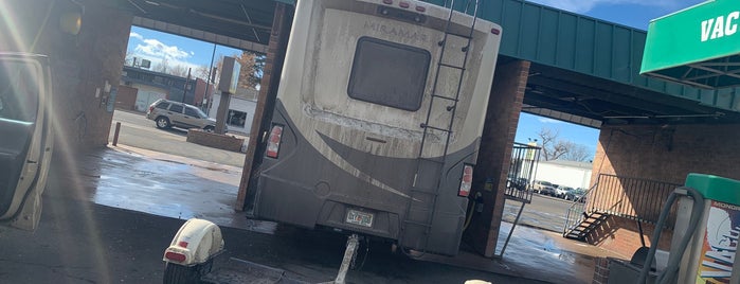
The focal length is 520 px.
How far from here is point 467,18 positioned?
18.6 ft

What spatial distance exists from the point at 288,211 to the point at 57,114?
1009 centimetres

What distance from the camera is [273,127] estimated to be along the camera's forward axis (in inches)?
218

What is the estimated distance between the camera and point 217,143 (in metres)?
24.6

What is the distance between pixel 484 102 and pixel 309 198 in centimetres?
219

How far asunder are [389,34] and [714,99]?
7443mm

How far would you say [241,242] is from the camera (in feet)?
23.4

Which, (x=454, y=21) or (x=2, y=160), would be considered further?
(x=454, y=21)

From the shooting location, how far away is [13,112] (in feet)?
15.1

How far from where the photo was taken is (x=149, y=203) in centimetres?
838

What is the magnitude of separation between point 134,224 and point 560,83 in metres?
8.54

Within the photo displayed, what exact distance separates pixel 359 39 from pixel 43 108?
3.11 m

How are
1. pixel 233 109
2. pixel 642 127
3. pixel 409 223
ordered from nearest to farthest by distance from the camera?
pixel 409 223
pixel 642 127
pixel 233 109

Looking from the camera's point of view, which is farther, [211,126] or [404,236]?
[211,126]

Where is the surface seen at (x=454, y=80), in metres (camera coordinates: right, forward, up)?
(0.93, 5.71, 0.68)

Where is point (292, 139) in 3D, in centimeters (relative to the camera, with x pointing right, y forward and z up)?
(-81, 549, 3)

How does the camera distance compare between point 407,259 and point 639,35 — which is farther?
point 639,35

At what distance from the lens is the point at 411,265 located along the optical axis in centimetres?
752

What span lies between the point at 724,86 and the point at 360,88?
16.7ft

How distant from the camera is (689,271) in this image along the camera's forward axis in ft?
13.7

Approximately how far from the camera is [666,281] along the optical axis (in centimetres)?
410

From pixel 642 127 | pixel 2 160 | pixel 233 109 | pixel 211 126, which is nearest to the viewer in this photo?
pixel 2 160

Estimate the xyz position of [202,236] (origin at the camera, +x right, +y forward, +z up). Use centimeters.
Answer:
(-133, 413, -75)
